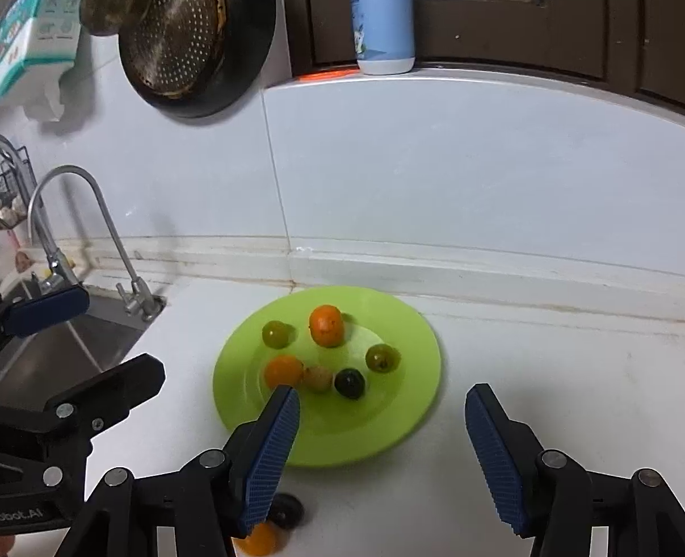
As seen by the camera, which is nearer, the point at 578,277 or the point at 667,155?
the point at 667,155

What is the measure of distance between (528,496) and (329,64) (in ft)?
1.395

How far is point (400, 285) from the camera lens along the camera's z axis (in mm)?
411

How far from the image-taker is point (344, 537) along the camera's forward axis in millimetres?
202

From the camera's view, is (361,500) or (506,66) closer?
(361,500)

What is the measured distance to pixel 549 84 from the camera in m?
0.257

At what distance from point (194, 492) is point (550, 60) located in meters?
0.433

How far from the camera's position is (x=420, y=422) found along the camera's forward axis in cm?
27.5

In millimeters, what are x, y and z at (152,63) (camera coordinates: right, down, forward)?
(-217, -238, 294)

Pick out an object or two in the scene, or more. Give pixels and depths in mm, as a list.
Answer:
- dark fruit (290,509): 206 mm
- lime green plate (389,417): 268 mm

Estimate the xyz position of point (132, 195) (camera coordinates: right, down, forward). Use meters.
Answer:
(-0.340, -0.134, 0.479)

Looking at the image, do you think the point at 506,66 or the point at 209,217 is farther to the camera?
the point at 209,217

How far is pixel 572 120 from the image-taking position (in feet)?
0.825

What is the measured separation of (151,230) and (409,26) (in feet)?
1.546

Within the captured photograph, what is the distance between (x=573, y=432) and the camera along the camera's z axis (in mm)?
234

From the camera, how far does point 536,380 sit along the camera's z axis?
0.946 feet

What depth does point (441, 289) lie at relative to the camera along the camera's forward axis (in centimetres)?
39.5

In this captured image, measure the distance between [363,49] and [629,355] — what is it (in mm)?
426
